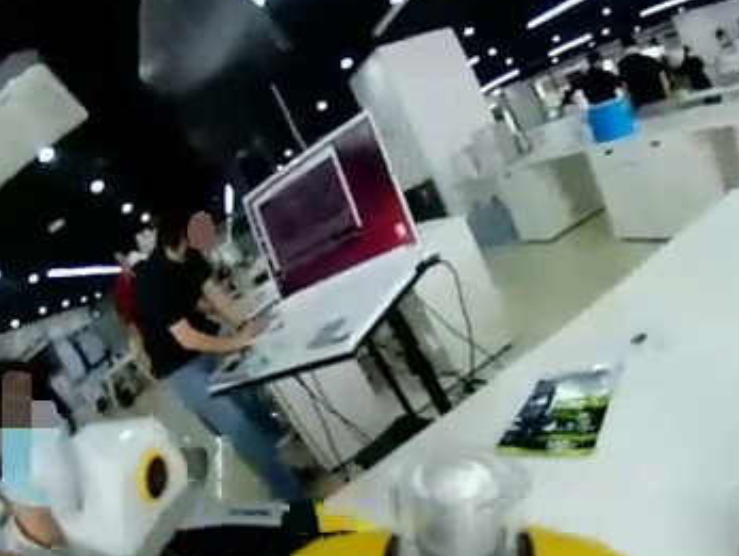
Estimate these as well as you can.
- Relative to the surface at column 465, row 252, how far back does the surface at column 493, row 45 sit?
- ~289 centimeters.
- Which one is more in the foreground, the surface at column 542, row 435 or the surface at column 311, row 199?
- The surface at column 542, row 435.
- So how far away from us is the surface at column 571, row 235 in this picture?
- ~365 centimeters.
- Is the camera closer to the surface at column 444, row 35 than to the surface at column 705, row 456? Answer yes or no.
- No.
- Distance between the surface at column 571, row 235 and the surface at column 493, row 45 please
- ~302 centimeters.
